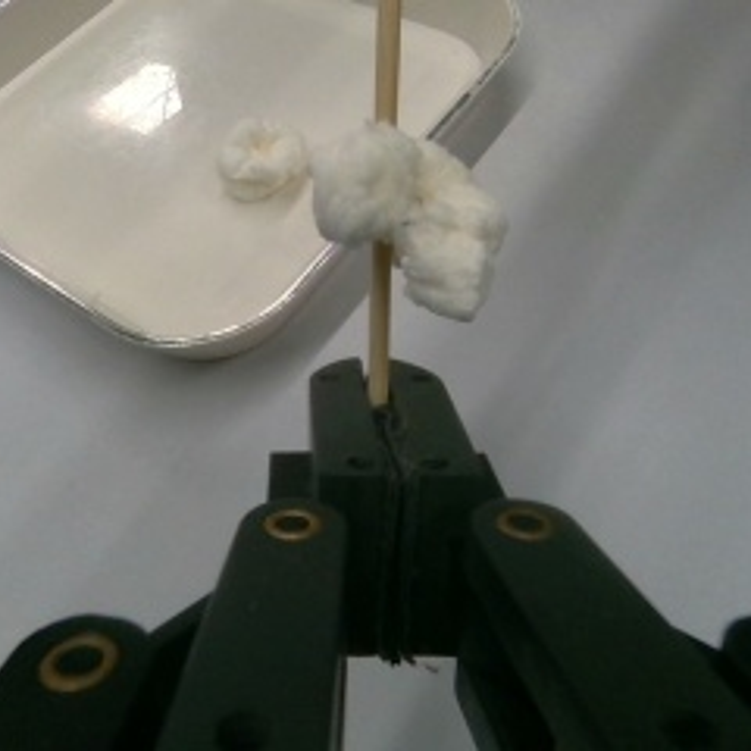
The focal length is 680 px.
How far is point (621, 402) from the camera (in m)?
0.147
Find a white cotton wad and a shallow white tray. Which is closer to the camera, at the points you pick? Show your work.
White cotton wad: pixel (261, 158), depth ≈ 17.6 cm
Shallow white tray: pixel (48, 132), depth ≈ 20.9 cm
Comparison: 17.6 < 20.9
Answer: white cotton wad
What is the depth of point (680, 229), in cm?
16.7
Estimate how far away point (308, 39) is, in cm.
21.7
